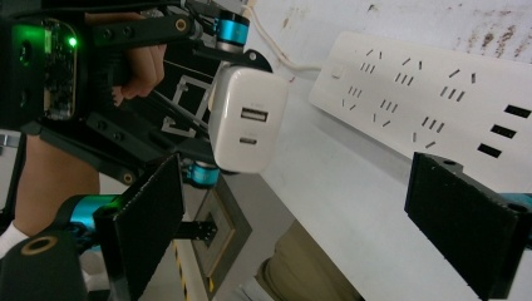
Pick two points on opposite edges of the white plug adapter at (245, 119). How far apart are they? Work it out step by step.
Real span ≈ 4.6 cm
Opposite edges: (236, 170), (255, 69)
Span in pixels = √((255 - 236)² + (170 - 69)²) = 103 px
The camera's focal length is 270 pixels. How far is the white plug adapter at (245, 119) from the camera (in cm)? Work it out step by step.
Depth = focal length · real span / span in pixels = 270 · 4.6 / 103 = 12.1 cm
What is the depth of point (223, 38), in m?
0.129
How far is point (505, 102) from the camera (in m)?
0.173
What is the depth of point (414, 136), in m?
0.214
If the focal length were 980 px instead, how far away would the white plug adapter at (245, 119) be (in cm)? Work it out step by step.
Depth = focal length · real span / span in pixels = 980 · 4.6 / 103 = 43.8 cm
